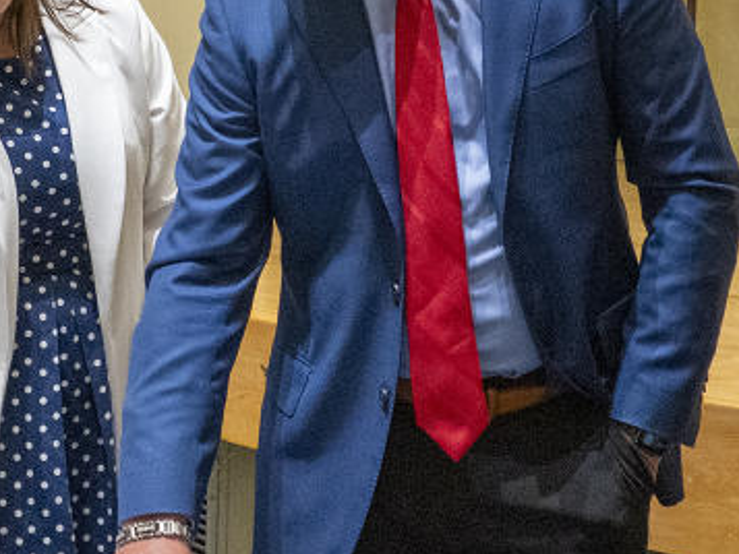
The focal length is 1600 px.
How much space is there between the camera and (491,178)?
1556 mm

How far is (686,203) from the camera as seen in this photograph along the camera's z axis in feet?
5.17

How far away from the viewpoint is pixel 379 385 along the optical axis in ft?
5.25

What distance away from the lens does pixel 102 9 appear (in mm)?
2093

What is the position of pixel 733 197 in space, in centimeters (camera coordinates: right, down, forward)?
(37, -8, 160)

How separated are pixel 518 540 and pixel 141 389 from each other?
15.5 inches

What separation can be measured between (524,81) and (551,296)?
212mm

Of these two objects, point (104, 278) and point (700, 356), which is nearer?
point (700, 356)

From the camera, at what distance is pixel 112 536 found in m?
2.06

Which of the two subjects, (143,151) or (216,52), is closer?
(216,52)

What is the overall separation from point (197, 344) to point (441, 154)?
0.30m

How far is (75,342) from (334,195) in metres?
0.55

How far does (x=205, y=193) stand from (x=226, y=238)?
52 mm

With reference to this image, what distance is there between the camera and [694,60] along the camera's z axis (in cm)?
159

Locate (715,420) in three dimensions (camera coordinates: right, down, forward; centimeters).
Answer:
(47, 19, 217)

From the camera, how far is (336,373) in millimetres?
1621

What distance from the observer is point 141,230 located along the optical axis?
2090 mm

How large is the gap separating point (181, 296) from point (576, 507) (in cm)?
44

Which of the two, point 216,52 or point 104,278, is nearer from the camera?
point 216,52

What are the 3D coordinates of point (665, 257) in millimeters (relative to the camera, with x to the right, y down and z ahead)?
(292, -19, 1570)

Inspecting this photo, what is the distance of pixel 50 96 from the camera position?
2.02 m
